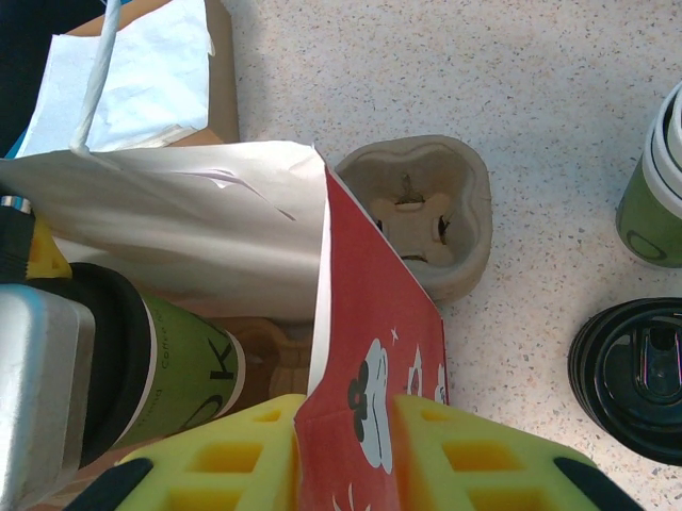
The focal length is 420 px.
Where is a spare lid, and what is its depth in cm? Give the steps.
Pixel: (634, 378)
Edges: (624, 302), (624, 445)
Apparent span = 445 - 302 = 143 px
Actual span ≈ 8.4 cm
Distance = focal length * actual span / apparent span = 420 * 8.4 / 143 = 24.7 cm
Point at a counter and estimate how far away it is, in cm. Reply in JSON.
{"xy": [533, 96], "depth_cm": 35.7}
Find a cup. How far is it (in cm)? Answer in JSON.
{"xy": [652, 186], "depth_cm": 21.6}
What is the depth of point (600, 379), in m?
0.24
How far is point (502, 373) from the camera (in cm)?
30.2
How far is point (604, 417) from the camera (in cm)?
24.0
